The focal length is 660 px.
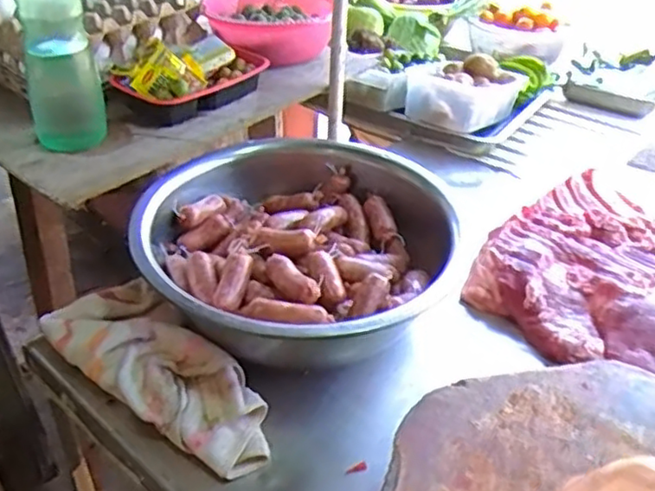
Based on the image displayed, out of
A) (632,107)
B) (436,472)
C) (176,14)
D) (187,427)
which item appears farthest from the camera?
(632,107)

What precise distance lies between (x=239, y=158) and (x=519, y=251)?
0.38 meters

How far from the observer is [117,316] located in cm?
71.7

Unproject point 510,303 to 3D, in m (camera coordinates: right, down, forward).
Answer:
(0.219, 0.070, 0.807)

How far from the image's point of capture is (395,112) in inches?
46.49

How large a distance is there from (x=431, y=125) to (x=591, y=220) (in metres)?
0.37

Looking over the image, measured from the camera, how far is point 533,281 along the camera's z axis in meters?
0.81

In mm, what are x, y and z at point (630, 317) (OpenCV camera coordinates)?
(341, 82, 768)

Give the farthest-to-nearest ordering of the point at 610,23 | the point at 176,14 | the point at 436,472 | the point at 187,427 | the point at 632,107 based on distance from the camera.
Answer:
the point at 610,23 > the point at 632,107 > the point at 176,14 > the point at 187,427 > the point at 436,472

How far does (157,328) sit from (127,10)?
519mm

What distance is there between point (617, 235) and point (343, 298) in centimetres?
39.2

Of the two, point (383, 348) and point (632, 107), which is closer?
point (383, 348)

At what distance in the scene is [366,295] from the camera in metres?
0.70

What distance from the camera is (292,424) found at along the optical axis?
0.69m

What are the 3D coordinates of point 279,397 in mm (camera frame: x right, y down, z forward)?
(-50, 159, 696)

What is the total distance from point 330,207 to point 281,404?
273 millimetres

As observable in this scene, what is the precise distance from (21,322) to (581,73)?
4.956ft

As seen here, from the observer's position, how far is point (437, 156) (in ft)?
3.73

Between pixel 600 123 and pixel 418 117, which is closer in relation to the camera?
pixel 418 117

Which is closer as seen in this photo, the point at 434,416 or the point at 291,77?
the point at 434,416

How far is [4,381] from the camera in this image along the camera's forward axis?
1.18m

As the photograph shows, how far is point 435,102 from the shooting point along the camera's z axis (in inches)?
45.21

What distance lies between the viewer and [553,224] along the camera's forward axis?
2.918ft
